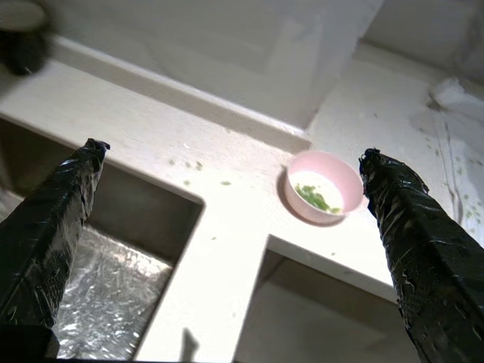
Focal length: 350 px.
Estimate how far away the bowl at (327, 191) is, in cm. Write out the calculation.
Physical size ≈ 13.1 cm
Edges: (287, 167), (355, 209)
Size in the image = √((355 − 287)² + (209 − 167)²) = 80 px
Distance from the camera = focal length × physical size / size in the image = 350 × 13.1 / 80 = 57.3 cm
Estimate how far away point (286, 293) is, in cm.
59.3
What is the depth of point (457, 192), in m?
0.651
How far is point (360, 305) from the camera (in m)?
0.538
